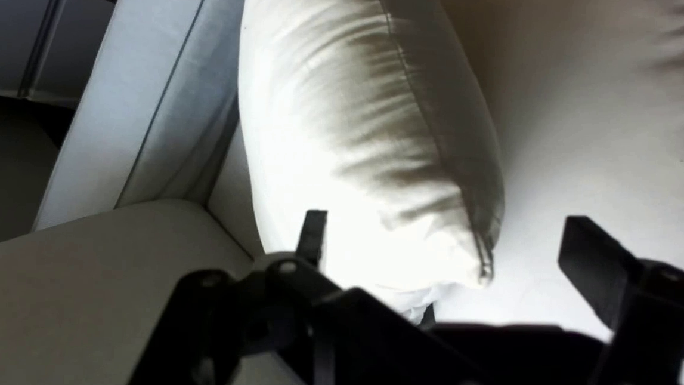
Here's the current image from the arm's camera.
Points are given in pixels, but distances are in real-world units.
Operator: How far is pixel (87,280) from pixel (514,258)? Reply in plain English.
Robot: Best guess: 466 mm.
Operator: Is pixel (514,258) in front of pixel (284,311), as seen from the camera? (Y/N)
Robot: N
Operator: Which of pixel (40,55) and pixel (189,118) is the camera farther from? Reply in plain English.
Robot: Pixel (40,55) is further.
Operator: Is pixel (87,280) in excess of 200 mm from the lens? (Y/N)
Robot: Y
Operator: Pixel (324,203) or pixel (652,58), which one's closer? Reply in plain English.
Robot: It looks like pixel (324,203) is nearer.
